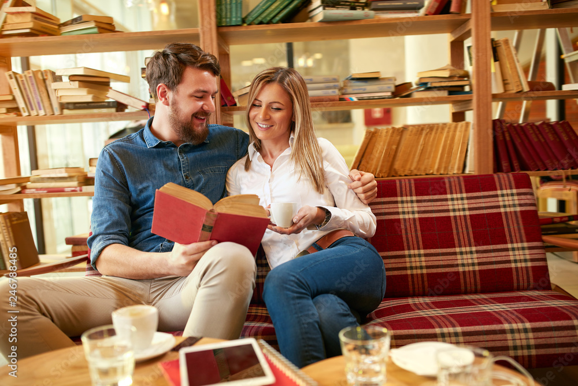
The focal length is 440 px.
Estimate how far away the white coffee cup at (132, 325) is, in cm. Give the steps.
Edge pixels: (112, 322), (158, 322)
True size ≈ 9.0 cm
Size in the image = 158 - 112 = 46 px
Depth = focal length · true size / size in the image = 440 · 9.0 / 46 = 86.1 cm
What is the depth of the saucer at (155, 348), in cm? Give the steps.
Edge pixels: (134, 356), (174, 336)
True size ≈ 9.3 cm
Size in the image = √((174 - 134)² + (356 - 336)²) = 45 px
Depth = focal length · true size / size in the image = 440 · 9.3 / 45 = 90.9 cm
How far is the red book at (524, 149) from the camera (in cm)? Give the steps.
Edge pixels: (510, 123), (537, 170)
True size ≈ 28.2 cm
Size in the image = √((537 - 510)² + (170 - 123)²) = 54 px
Depth = focal length · true size / size in the image = 440 · 28.2 / 54 = 229.8 cm
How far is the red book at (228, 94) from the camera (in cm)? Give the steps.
Edge pixels: (220, 76), (223, 106)
True size ≈ 15.4 cm
Size in the image = √((223 - 220)² + (106 - 76)²) = 30 px
Depth = focal length · true size / size in the image = 440 · 15.4 / 30 = 225.9 cm
